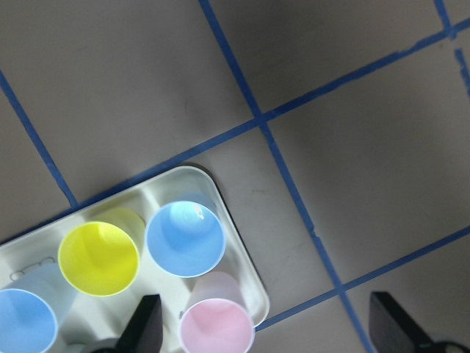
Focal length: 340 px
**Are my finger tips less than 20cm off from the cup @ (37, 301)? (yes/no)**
No

